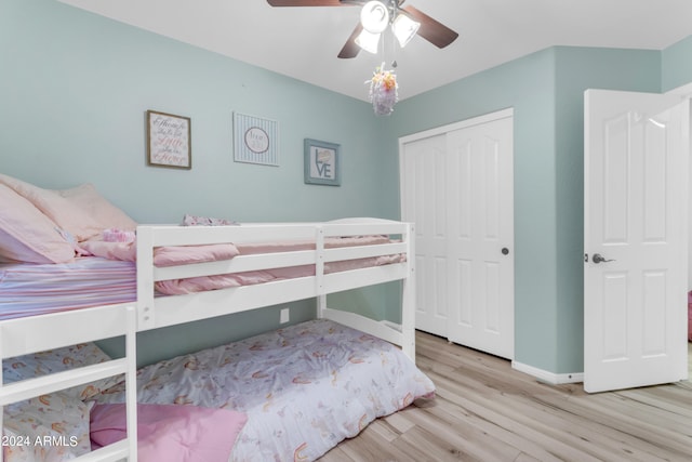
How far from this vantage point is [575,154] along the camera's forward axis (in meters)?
2.29

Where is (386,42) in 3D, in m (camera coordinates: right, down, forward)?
(0.29, -1.33, 2.29)

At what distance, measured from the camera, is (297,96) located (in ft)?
9.22

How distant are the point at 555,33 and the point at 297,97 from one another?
1923 millimetres

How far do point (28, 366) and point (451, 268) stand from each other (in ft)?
9.46

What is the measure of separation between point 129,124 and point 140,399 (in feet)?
5.19

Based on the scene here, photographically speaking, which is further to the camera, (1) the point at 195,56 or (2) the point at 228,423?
(1) the point at 195,56

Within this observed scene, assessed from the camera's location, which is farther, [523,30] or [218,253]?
[523,30]

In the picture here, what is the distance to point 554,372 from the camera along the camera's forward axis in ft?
7.50

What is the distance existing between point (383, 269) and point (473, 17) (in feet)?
5.35

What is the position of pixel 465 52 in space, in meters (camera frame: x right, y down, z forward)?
(0.88, -1.31, 2.38)

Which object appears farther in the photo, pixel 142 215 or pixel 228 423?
pixel 142 215

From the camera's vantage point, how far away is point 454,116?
289 cm

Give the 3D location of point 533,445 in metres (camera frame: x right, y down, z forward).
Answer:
(0.96, 1.10, 1.66)

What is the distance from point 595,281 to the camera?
2143 millimetres

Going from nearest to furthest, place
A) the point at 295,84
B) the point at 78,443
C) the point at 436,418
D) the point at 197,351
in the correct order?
the point at 78,443 → the point at 436,418 → the point at 197,351 → the point at 295,84

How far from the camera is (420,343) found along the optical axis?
3049 millimetres

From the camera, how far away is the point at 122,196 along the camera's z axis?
6.57 ft

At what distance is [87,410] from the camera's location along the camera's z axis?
141 cm

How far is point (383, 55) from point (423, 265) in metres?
1.95

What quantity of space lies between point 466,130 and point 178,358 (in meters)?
2.83

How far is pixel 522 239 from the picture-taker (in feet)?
8.13

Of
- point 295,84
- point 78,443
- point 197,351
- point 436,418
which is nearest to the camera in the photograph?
point 78,443
